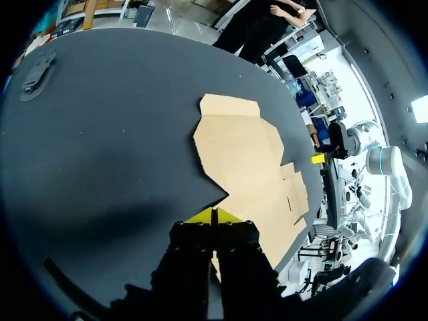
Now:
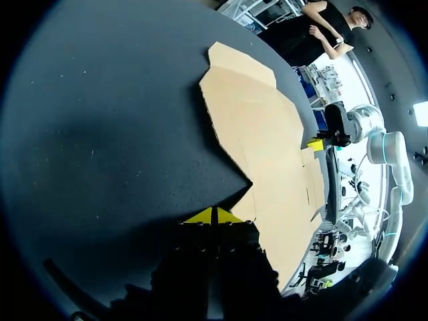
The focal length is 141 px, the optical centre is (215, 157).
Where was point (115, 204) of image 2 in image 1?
[153, 204]
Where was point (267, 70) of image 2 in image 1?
[252, 103]
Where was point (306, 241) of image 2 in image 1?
[289, 241]
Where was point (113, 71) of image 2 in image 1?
[142, 130]
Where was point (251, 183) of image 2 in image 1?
[229, 194]
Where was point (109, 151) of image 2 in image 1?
[149, 179]
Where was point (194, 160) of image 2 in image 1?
[193, 182]
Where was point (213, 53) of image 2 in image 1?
[204, 105]
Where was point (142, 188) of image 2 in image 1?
[167, 197]
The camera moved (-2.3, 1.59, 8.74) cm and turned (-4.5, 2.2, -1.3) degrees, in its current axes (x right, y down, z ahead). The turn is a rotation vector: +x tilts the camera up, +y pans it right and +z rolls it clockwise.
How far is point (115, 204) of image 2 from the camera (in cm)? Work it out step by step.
Match in image 1: (153, 204)
Lens distortion: too large to triangulate
Depth ≈ 6.3 cm
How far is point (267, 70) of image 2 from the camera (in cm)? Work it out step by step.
Match in image 1: (252, 103)
Lens distortion: too large to triangulate
Depth ≈ 22.5 cm
